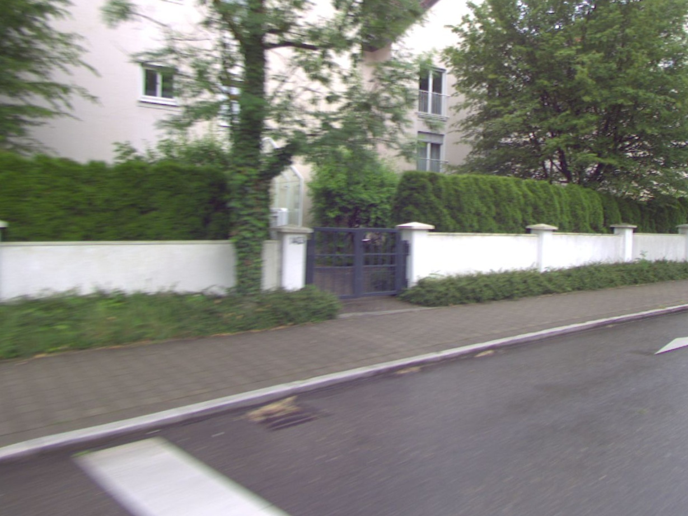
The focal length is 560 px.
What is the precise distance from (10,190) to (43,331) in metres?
1.89

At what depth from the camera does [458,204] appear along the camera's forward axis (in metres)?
11.3

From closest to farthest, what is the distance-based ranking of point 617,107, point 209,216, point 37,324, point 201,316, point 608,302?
point 37,324 → point 201,316 → point 209,216 → point 608,302 → point 617,107

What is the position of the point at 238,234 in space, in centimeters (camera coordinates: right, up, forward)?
(-144, 31, 773)

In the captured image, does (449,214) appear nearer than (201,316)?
No

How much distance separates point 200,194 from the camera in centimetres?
823

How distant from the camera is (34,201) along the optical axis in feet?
23.5

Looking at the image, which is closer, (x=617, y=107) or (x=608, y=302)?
(x=608, y=302)

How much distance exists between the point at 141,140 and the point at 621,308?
11571 millimetres

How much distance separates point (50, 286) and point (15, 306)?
18.5 inches

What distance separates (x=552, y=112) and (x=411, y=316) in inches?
450

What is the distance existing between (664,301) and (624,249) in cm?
483

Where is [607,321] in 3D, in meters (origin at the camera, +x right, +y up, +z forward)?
(4.13, -0.95, 8.51)

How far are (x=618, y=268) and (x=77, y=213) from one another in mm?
11866

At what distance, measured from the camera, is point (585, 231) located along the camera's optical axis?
13.5 meters

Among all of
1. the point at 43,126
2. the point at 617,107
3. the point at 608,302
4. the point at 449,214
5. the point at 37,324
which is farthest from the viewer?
the point at 617,107

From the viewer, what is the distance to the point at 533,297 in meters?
10.6

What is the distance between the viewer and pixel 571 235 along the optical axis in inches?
519

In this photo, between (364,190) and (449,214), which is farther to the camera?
(364,190)

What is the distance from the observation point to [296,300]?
808 centimetres

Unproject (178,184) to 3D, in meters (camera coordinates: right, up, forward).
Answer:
(-2.36, 1.02, 8.09)

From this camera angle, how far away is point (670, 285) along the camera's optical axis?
42.1 ft

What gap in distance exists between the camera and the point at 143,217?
7989mm
